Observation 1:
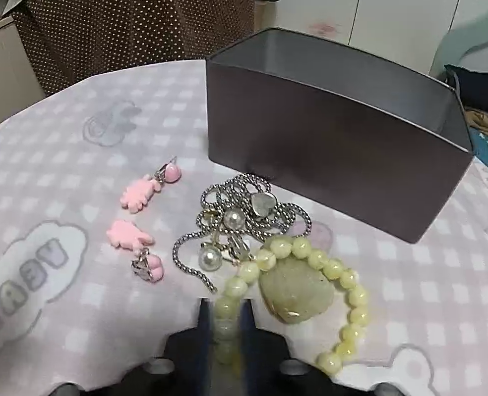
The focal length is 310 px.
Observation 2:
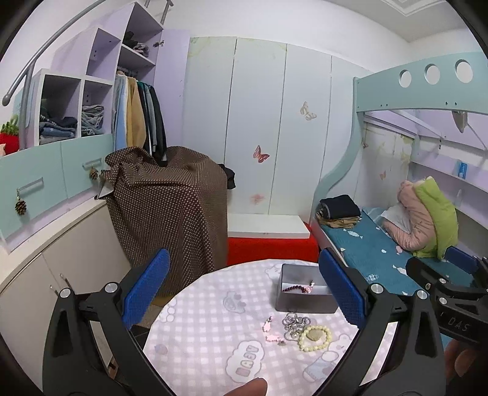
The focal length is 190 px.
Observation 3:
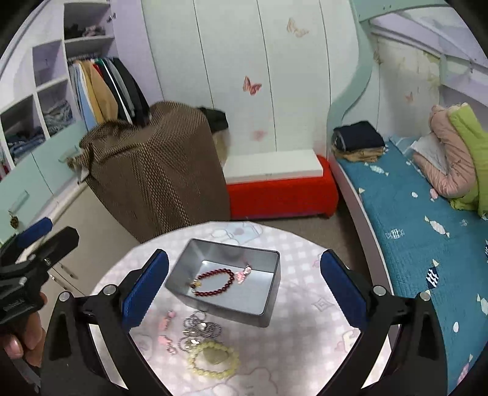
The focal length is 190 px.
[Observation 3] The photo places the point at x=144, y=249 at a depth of 372 millimetres.
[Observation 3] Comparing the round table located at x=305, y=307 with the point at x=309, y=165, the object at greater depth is the point at x=309, y=165.
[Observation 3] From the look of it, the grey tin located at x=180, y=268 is 262 millimetres from the camera.
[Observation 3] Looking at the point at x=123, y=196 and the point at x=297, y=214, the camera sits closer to the point at x=123, y=196.
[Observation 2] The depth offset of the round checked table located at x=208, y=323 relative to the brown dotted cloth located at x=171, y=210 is -407 millimetres.
